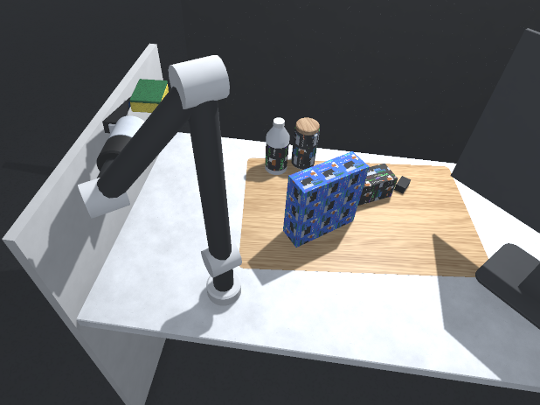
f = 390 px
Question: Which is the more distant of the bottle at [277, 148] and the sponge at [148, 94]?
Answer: I'd go with the bottle.

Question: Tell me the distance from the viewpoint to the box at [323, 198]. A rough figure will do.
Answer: Roughly 34 inches from the viewpoint.

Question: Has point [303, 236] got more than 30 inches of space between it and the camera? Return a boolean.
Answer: True

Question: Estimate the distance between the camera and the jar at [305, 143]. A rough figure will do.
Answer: It's roughly 42 inches from the lens.

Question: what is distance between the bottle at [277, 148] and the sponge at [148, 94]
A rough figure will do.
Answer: They're about 14 inches apart.

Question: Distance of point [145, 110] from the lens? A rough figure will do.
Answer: I'd say 33 inches.

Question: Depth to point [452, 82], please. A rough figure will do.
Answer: That's 53 inches.

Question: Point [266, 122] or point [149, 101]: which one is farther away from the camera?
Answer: Point [266, 122].

